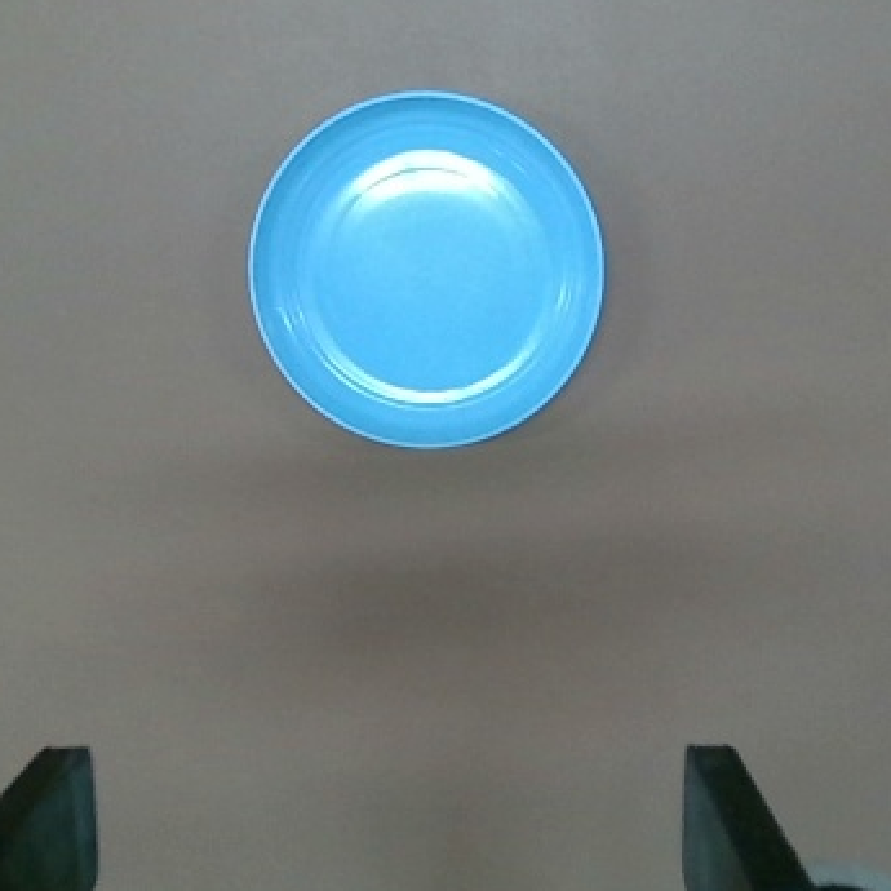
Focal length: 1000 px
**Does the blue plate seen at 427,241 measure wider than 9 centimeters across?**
Yes.

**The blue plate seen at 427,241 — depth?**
570 millimeters.

